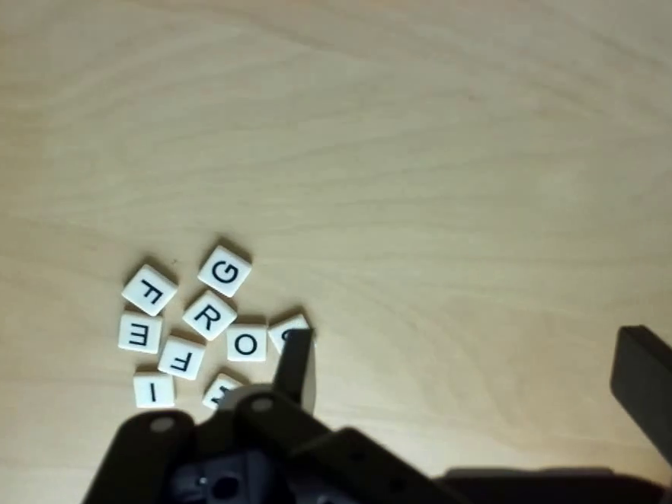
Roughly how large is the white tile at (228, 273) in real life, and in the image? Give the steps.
True size: about 1.9 cm
Endpoints: (206, 260), (241, 282)
Apparent size = sqrt((241 - 206)^2 + (282 - 260)^2) = 41 px
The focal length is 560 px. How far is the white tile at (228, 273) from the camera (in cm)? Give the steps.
Distance from the camera = focal length * true size / apparent size = 560 * 1.9 / 41 = 26.0 cm
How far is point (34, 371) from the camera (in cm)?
27.5
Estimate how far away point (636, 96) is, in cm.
25.0
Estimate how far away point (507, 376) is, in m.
0.296
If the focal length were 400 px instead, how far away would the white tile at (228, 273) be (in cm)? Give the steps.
Distance from the camera = focal length * true size / apparent size = 400 * 1.9 / 41 = 18.5 cm
